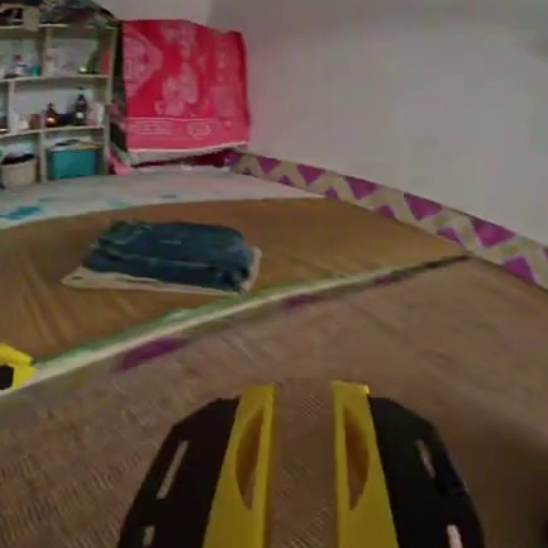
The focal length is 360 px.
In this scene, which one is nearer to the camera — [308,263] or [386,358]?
[386,358]

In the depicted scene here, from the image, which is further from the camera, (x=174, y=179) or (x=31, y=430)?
(x=174, y=179)

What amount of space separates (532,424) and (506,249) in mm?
1228

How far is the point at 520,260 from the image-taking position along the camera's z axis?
1.417 metres

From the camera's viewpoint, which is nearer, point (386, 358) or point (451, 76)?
point (386, 358)

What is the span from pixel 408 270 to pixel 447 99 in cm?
106.2

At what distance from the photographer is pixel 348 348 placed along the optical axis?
609 mm

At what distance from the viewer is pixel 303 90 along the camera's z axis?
6.993ft

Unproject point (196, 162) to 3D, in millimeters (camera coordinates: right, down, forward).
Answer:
(-527, -780, 2477)

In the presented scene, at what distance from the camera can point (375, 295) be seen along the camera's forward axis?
0.847 meters

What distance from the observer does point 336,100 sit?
2.001 meters

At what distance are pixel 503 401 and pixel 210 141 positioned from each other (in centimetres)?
231.3

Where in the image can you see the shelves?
(20,101)

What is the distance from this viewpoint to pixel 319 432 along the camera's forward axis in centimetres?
41.3

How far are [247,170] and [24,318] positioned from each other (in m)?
2.175

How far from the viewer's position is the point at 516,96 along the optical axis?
1334 millimetres

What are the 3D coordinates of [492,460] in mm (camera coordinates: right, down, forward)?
(306, 239, 390)

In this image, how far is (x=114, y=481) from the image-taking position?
1.000 ft

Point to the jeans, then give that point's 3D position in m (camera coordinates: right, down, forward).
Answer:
(174, 253), at (-0.196, -0.045, 0.709)
